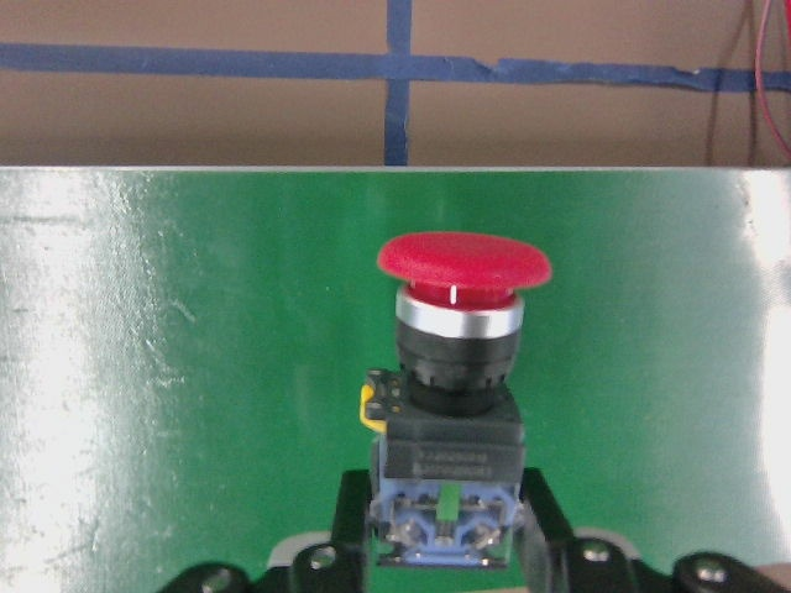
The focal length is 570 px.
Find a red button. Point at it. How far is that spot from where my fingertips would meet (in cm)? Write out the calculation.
Where the fingertips would meet: at (440, 503), depth ≈ 16.0 cm
Red button: at (454, 271), depth ≈ 13.4 cm
Forward = object depth - fingertip depth = 13.4 - 16.0 = -2.6 cm
Right of the fingertips ≈ 0.1 cm
Down from the fingertips ≈ -6.4 cm
Straight-line distance = √(forward² + right² + down²) = √((-2.6)² + 0.1² + (-6.4)²) = 6.9 cm
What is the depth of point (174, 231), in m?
0.18
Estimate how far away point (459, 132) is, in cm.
24.5
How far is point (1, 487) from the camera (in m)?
0.18
